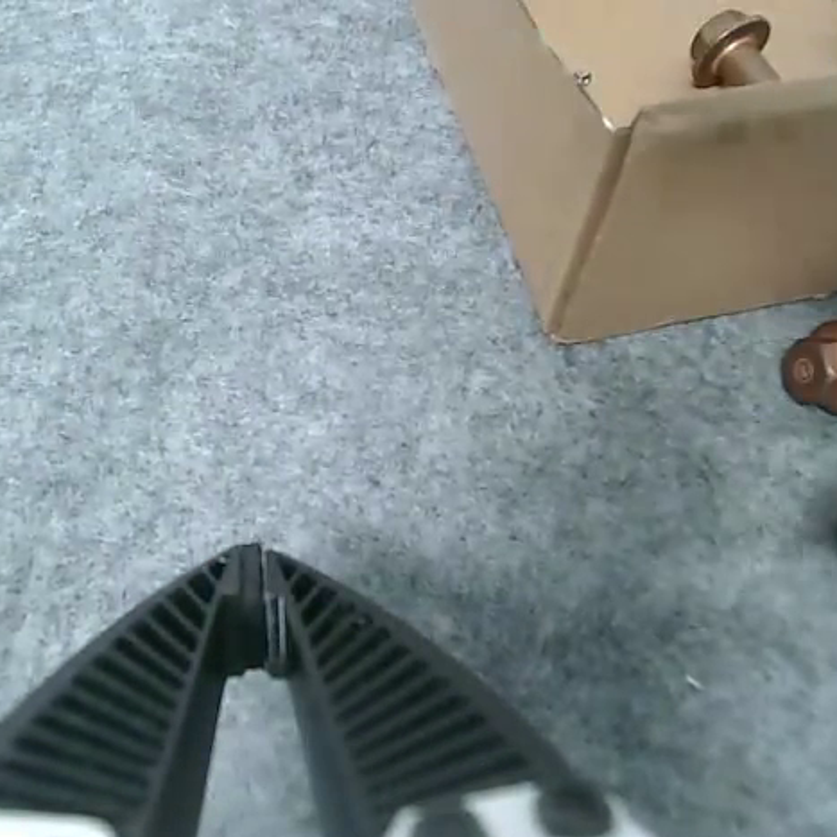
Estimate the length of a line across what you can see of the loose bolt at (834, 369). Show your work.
Real span ≈ 2.1 cm
Edges: (834, 319), (834, 414)
Span in the image = 414 - 319 = 95 px
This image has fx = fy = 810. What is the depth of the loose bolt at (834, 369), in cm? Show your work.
Distance from the camera = focal length * real span / span in the image = 810 * 2.1 / 95 = 17.9 cm
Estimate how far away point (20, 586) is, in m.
0.175
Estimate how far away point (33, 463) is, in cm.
18.7
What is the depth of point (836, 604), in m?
0.165
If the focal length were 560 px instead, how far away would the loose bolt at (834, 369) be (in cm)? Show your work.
Distance from the camera = focal length * real span / span in the image = 560 * 2.1 / 95 = 12.4 cm
